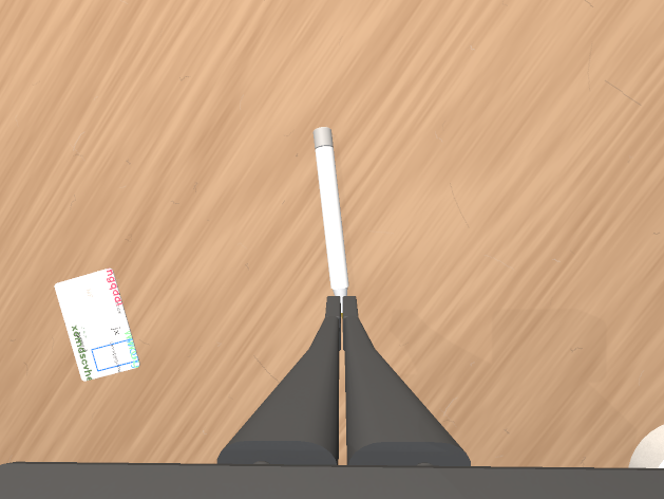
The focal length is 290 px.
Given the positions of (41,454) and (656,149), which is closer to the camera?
(656,149)

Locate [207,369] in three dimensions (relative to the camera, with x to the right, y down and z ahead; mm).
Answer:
(-103, 98, 241)

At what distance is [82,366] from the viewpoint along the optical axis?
24.8 centimetres

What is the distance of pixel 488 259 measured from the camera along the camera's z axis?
0.221m

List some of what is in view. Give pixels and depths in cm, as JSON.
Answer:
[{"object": "marker", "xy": [332, 211], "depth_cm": 21.5}, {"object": "card", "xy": [97, 325], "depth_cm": 24.6}]

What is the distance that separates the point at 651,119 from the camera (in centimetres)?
20.9

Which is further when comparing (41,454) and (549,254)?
(41,454)

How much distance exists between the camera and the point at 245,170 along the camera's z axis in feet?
0.763

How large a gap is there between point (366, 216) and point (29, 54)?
30.9 cm

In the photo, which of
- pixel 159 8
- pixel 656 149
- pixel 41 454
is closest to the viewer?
pixel 656 149

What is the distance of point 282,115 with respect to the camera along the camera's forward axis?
22.9cm

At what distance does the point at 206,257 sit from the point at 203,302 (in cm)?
3.7

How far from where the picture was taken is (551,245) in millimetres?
217

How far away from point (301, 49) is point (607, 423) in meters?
0.367

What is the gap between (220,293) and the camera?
0.780 ft

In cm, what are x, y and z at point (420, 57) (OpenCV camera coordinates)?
(6.6, -14.4, 21.9)

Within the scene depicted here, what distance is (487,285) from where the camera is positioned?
0.222 m

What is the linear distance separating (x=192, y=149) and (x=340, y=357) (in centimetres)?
20.4
